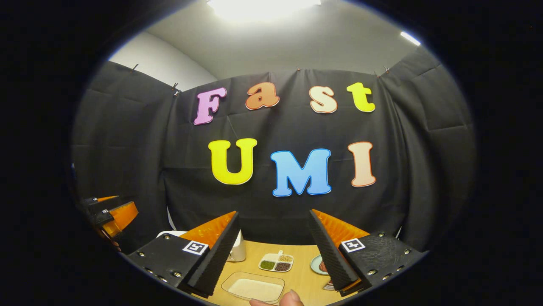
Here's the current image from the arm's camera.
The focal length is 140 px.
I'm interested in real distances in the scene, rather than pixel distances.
Q: Say how far pixel (x=179, y=168) is from pixel (x=190, y=146).
A: approx. 20.6 cm
Q: i need the depth for pixel (x=389, y=151)
A: approx. 67.4 cm
Q: What's the z-distance of pixel (x=196, y=245) from the camera?
A: approx. 6.3 cm
Q: Where along the depth axis is pixel (x=179, y=168), counting from the camera?
A: approx. 85.7 cm
Q: is the camera less than 200 cm away from pixel (x=190, y=146)
(yes/no)
A: yes
Q: Is distance camera to pixel (x=202, y=80) smaller than 120 cm? (yes/no)
A: no
Q: Give me the range from the camera to pixel (x=313, y=66).
A: approx. 211.6 cm
